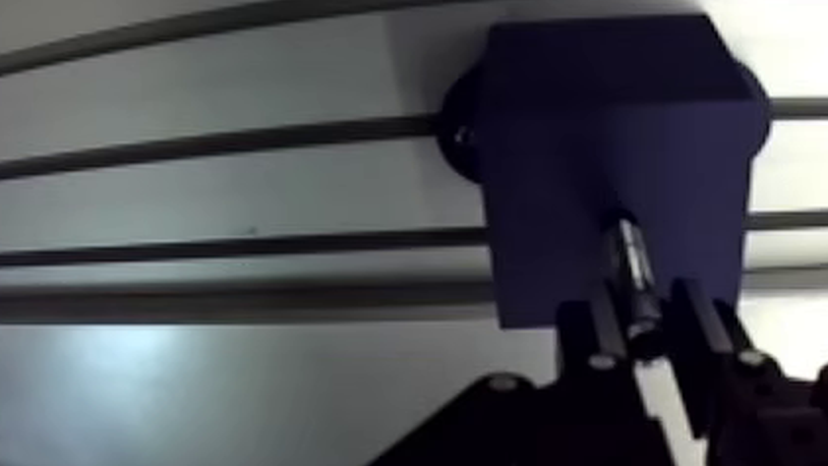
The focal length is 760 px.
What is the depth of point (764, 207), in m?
0.285
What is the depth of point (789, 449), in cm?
10.3
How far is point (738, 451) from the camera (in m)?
0.122
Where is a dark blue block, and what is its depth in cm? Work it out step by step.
Position in the image: (622, 124)
Opposite edges: (481, 177), (750, 161)
Apparent size = √((750 - 481)² + (177 - 161)²) = 269 px
Real size ≈ 7.3 cm
Distance from the camera = focal length · real size / apparent size = 760 · 7.3 / 269 = 20.6 cm
